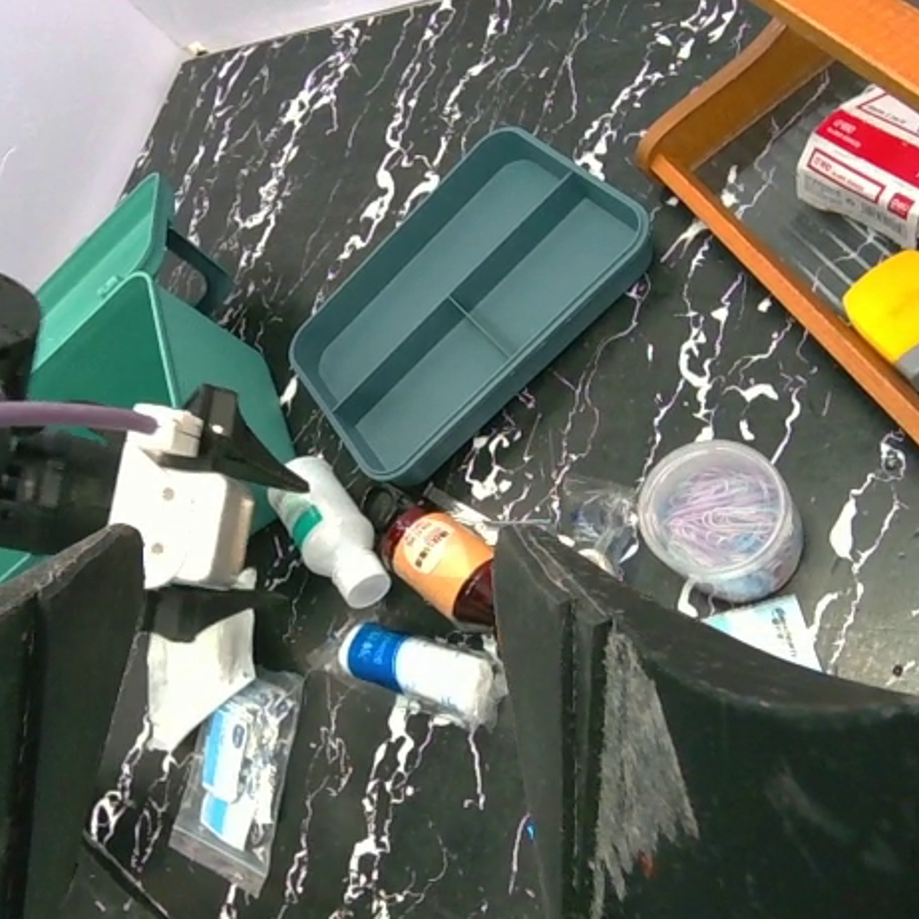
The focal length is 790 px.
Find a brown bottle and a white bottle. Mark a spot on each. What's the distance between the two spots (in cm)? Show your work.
Brown bottle: pixel (430, 550), depth ≈ 41.0 cm
White bottle: pixel (325, 522), depth ≈ 46.0 cm
Difference in the image plane ≈ 5.8 cm
Depth difference = 46.0 − 41.0 = 5.0 cm
Straight-line distance = √(difference in the image plane² + depth difference²) = √(5.8² + 5.0²) = 7.7 cm
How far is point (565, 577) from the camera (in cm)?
10.9
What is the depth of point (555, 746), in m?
0.105
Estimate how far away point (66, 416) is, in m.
0.262
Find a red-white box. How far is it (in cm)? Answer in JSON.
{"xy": [878, 164], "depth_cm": 34.5}
